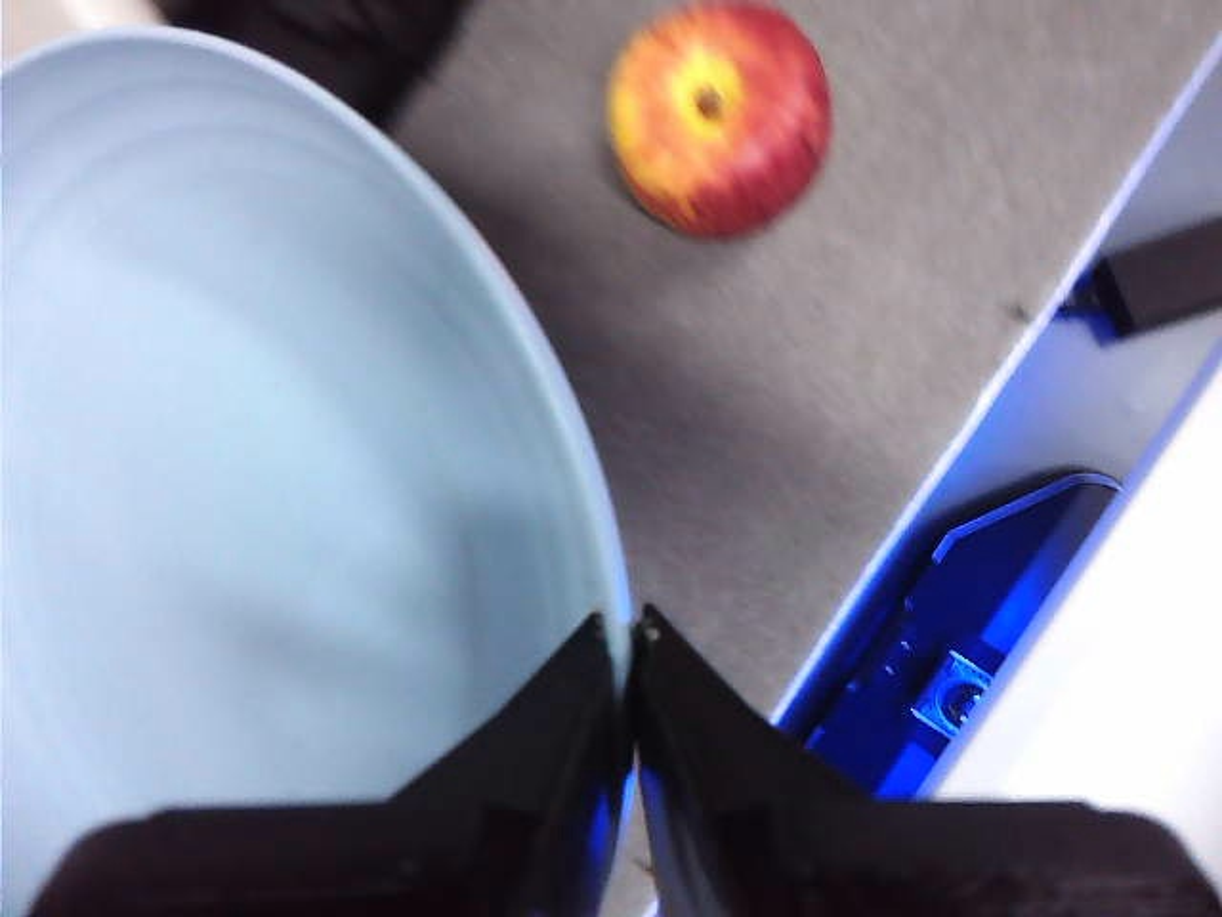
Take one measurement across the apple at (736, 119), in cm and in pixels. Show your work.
Physical span ≈ 6.7 cm
Opposite edges: (608, 119), (829, 119)
Span in the image = 829 - 608 = 221 px
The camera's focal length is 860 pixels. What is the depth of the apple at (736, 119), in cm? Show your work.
Depth = focal length × physical span / span in the image = 860 × 6.7 / 221 = 26.1 cm
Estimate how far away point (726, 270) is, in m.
0.31
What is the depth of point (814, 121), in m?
0.26
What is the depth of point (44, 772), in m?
0.20
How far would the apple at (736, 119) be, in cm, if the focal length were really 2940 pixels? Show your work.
Depth = focal length × physical span / span in the image = 2940 × 6.7 / 221 = 89.1 cm
